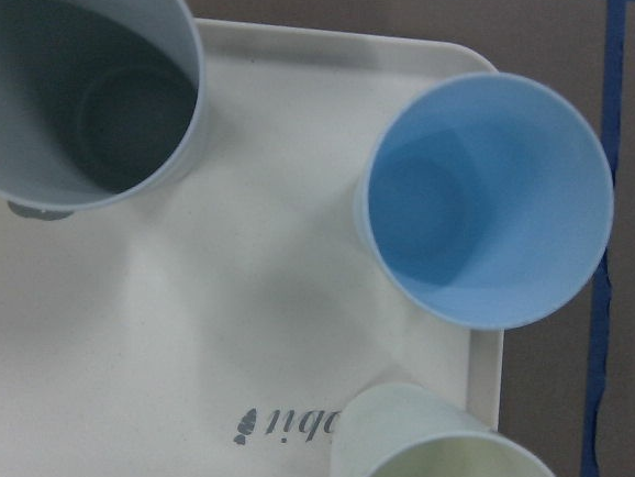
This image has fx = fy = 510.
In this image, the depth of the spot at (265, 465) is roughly 9.0 in.
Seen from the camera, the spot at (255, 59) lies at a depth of 8.8 in.
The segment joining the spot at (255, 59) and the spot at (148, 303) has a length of 4.6 in.
